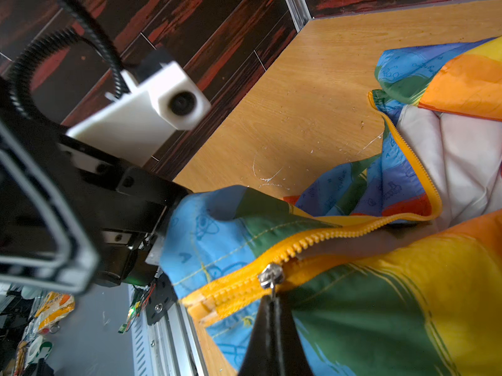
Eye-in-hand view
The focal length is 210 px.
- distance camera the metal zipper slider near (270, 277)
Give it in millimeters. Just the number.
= 86
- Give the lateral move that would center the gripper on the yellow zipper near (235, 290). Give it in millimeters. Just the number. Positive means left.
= 15
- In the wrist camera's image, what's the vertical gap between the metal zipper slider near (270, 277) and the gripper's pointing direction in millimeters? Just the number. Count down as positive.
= -17
